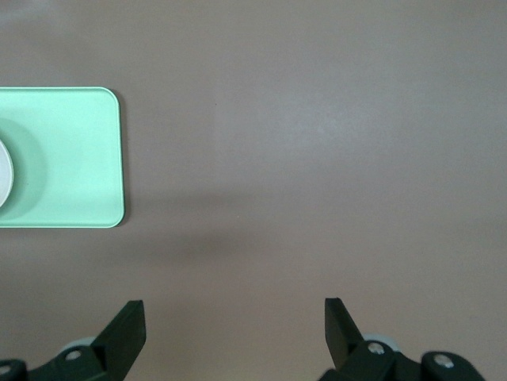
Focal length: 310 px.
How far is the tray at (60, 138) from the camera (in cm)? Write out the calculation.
Physical size: about 26.8 cm
Edge pixels: (62, 87), (62, 227)
Size in the image = 227 - 87 = 140 px
Distance = focal length * physical size / size in the image = 310 * 26.8 / 140 = 59.3 cm
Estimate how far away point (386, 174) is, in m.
0.579
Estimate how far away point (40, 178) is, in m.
0.590
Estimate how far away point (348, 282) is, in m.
0.608
